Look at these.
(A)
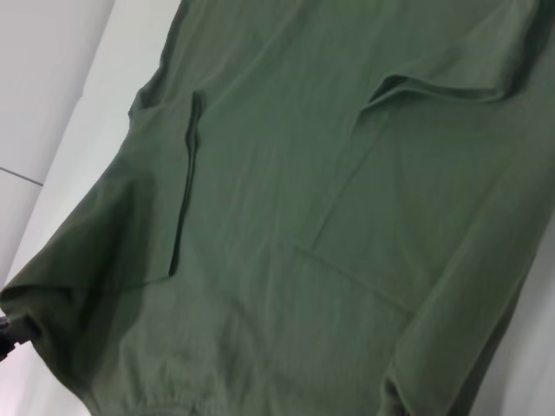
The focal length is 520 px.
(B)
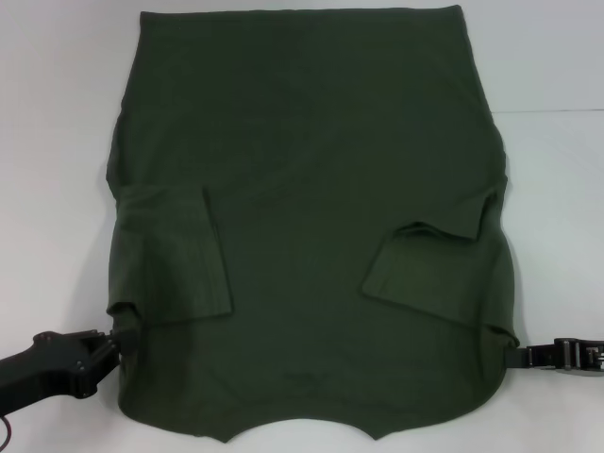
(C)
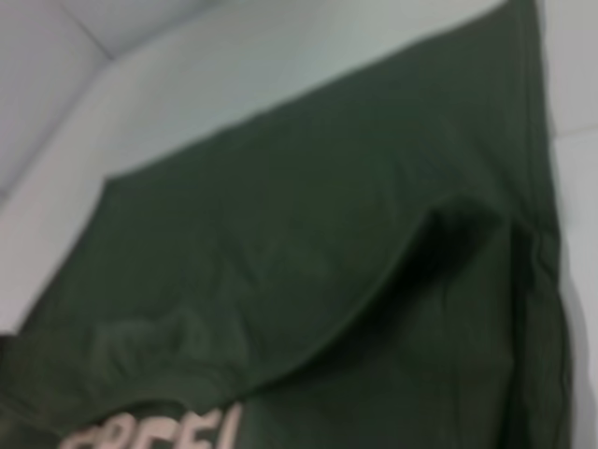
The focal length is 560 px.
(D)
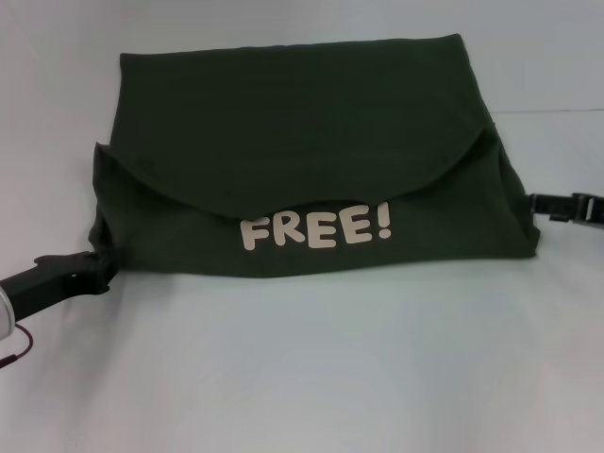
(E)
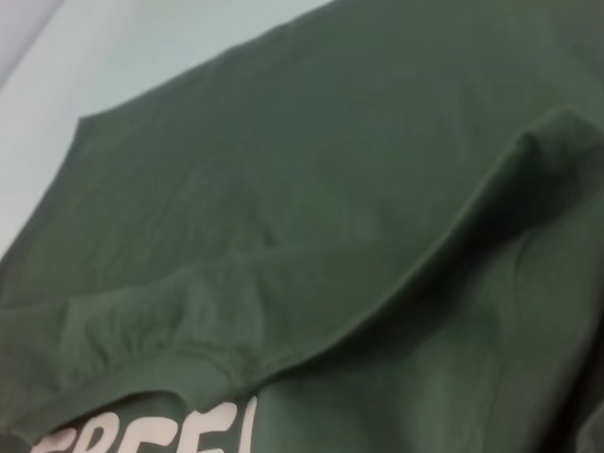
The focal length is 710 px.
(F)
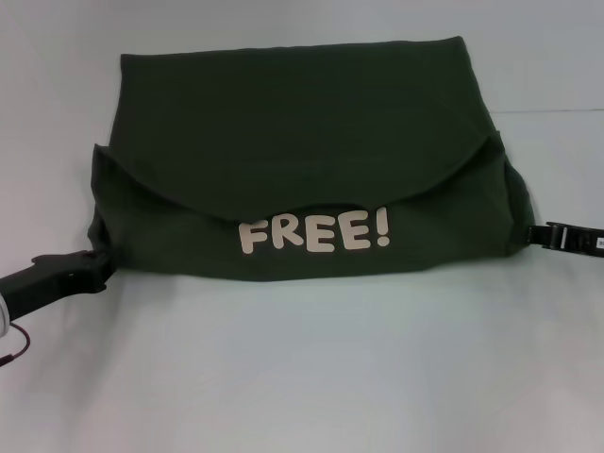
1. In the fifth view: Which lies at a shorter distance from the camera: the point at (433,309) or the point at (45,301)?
point at (433,309)
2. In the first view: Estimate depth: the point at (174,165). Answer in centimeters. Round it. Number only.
49
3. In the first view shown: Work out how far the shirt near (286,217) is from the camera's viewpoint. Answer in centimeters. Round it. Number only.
33
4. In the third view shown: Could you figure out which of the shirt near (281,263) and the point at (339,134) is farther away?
point at (339,134)
